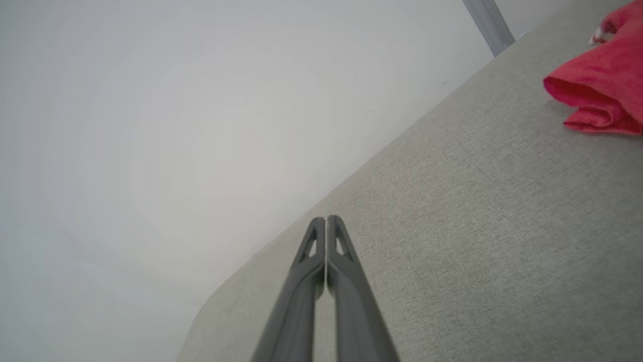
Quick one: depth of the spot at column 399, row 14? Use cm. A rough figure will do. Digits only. 49
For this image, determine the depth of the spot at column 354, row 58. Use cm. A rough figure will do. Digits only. 52
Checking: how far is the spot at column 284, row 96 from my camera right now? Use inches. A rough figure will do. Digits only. 21
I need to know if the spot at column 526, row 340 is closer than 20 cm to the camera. Yes
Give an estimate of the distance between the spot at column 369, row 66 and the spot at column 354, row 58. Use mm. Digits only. 37
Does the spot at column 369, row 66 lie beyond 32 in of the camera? No
